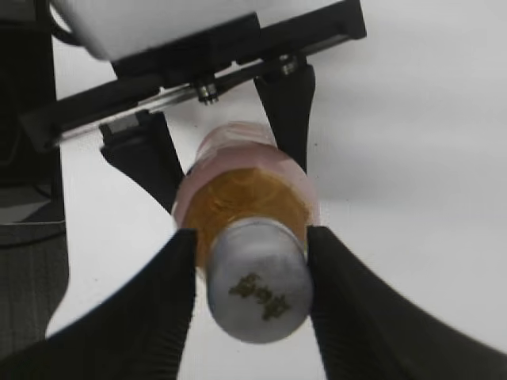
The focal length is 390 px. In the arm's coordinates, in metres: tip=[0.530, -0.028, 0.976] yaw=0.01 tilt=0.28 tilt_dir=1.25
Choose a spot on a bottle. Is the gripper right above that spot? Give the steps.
Bottle: pixel (247, 198)
Going straight down, the gripper lands at: (251, 256)
Offset right in the picture: about 0.000 m
Offset up in the picture: about 0.016 m
Picture right, in the arm's axes = (cos(yaw), sin(yaw)) = (cos(0.01), sin(0.01)) = (1.000, 0.010)
Picture up, in the arm's axes = (-sin(yaw), cos(yaw)) = (-0.010, 1.000)
Move = offset right * picture right + offset up * picture up = 0.000 * (1.000, 0.010) + 0.016 * (-0.010, 1.000) = (0.000, 0.016) m
Target = tip + move = (0.530, -0.028) + (0.000, 0.016) = (0.530, -0.012) m
Length of the move = sqrt(0.000^2 + 0.016^2) = 0.016 m
Lined up (within 0.02 m)? 0.016 < 0.02, so yes
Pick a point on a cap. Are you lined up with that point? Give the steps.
Cap: pixel (257, 273)
Going straight down, the gripper lands at: (251, 256)
Offset right in the picture: about -0.002 m
Offset up in the picture: about 0.005 m (measured parallel to the ground, though from here the point appears below the landing spot)
Picture right, in the arm's axes = (cos(yaw), sin(yaw)) = (cos(0.01), sin(0.01)) = (1.000, 0.010)
Picture up, in the arm's axes = (-sin(yaw), cos(yaw)) = (-0.010, 1.000)
Move = offset right * picture right + offset up * picture up = -0.002 * (1.000, 0.010) + 0.005 * (-0.010, 1.000) = (-0.002, 0.005) m
Target = tip + move = (0.530, -0.028) + (-0.002, 0.005) = (0.528, -0.023) m
Length of the move = sqrt((-0.002)^2 + 0.005^2) = 0.005 m
Lined up (within 0.02 m)? 0.005 < 0.02, so yes
